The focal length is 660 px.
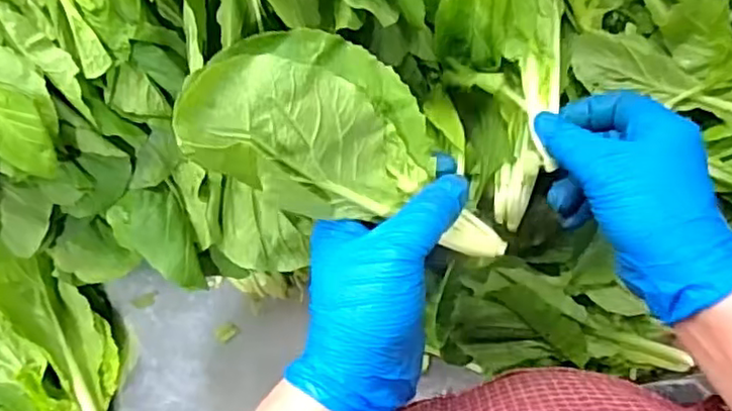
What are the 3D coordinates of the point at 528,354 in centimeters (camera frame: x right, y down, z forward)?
(11.1, 10.2, 45.6)

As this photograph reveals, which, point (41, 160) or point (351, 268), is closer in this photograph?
point (351, 268)

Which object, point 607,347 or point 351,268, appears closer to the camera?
point 351,268

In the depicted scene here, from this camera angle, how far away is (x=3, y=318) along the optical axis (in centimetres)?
51.6

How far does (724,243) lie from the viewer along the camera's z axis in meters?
0.332

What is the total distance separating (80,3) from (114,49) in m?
0.032

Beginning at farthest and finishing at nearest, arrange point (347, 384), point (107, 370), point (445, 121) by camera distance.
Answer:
1. point (107, 370)
2. point (445, 121)
3. point (347, 384)

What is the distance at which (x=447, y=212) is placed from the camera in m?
0.329

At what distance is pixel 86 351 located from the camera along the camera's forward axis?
529 mm

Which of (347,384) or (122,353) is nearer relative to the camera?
(347,384)

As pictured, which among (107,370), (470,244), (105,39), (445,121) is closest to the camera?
(470,244)

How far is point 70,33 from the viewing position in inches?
15.44

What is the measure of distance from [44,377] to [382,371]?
327 millimetres

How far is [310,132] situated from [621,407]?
0.200m

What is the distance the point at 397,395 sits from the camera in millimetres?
328

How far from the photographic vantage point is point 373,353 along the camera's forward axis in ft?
1.030

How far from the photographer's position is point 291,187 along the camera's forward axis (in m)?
0.315

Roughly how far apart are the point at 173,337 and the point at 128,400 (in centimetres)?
6.7

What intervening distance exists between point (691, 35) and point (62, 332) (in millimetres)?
510

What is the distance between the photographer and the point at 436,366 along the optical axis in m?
0.517

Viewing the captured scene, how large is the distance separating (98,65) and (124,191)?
86 mm

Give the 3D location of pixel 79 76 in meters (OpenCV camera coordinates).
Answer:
(-0.171, -0.077, 0.393)

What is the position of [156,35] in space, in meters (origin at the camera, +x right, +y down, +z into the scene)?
(-0.130, -0.106, 0.410)
